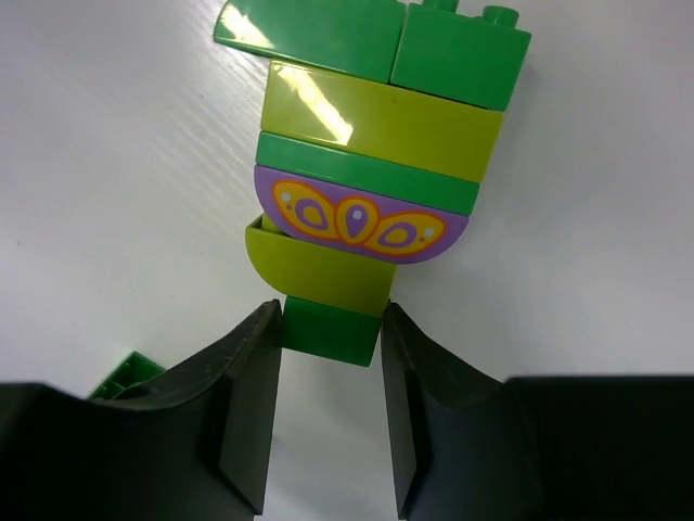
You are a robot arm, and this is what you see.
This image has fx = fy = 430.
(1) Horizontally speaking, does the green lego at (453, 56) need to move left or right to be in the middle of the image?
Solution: Left
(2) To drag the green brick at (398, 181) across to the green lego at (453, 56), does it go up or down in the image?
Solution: Up
